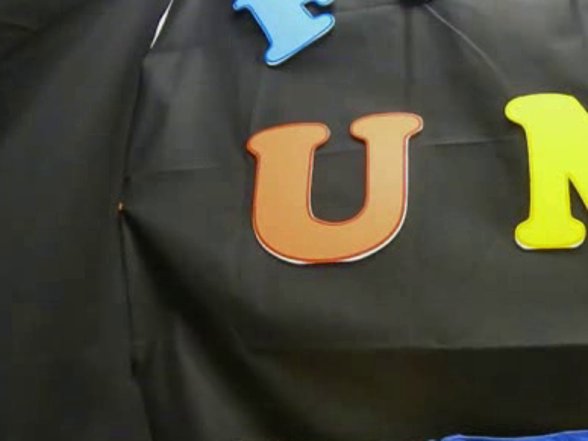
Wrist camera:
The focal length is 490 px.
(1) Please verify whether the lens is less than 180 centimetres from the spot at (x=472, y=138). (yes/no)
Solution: Yes.
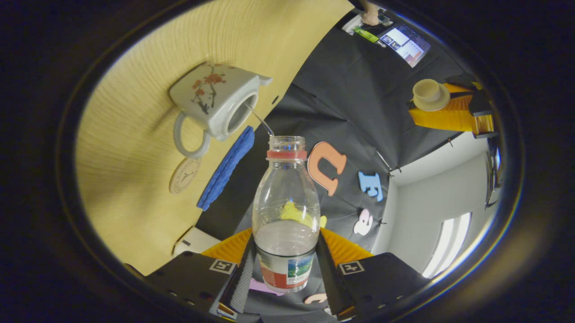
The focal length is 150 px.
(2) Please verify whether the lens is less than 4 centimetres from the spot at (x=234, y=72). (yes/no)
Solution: No.
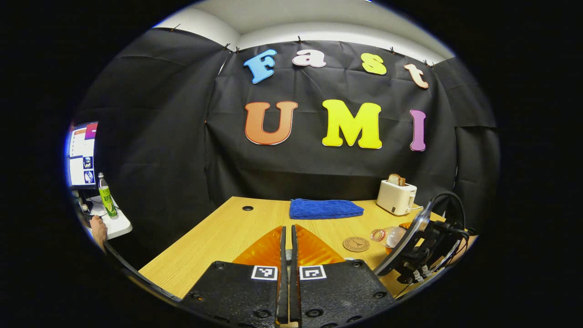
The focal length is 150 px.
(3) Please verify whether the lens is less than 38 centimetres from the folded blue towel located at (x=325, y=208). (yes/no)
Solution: No.
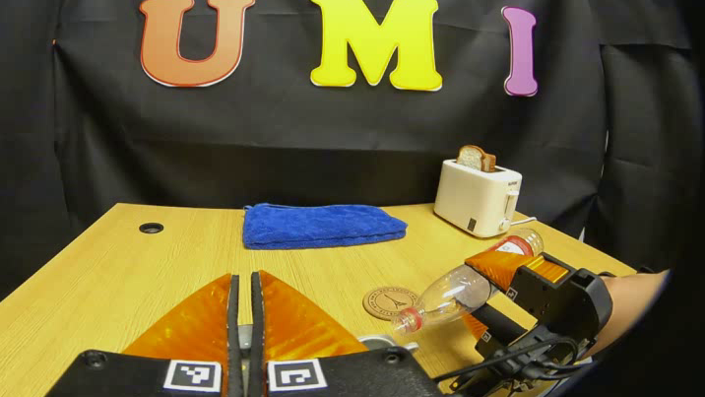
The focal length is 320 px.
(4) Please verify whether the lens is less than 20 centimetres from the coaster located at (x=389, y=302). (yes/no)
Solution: No.
